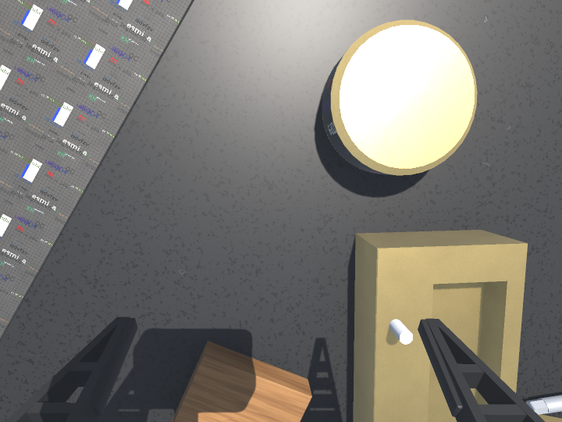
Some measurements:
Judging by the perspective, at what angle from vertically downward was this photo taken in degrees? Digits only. 9
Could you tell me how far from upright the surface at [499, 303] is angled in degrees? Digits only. 0
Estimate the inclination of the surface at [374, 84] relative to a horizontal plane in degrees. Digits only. 0
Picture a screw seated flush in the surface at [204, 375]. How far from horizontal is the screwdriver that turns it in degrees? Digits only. 90
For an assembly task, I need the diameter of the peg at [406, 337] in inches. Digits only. 0.3
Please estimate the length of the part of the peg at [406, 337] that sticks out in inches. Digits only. 0.6
